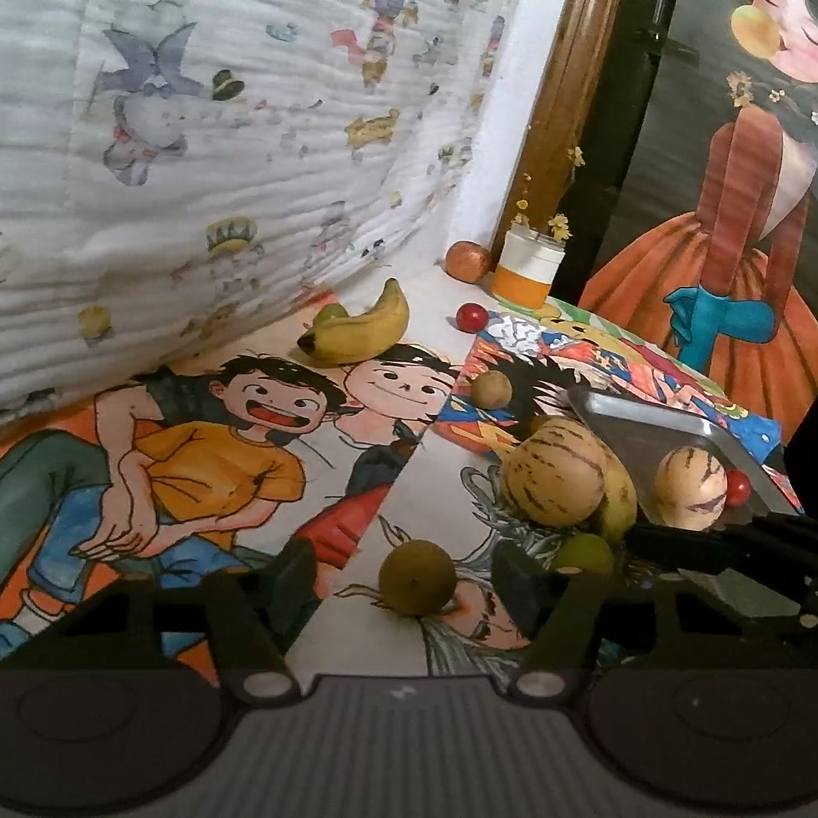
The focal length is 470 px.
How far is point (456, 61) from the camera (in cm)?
33.6
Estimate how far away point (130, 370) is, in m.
0.187
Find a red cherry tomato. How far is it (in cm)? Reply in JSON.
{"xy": [740, 489], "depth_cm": 28.7}
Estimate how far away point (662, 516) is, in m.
0.248
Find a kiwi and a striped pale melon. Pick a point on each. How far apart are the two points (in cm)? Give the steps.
Kiwi: at (418, 572), depth ≈ 15.3 cm
Striped pale melon: at (555, 476), depth ≈ 20.0 cm
Offset in the image plane ≈ 6.8 cm
Depth offset = 20.0 - 15.3 = 4.7 cm
Straight-line distance = √(offset in the image plane² + depth offset²) = √(6.8² + 4.7²) = 8.3 cm
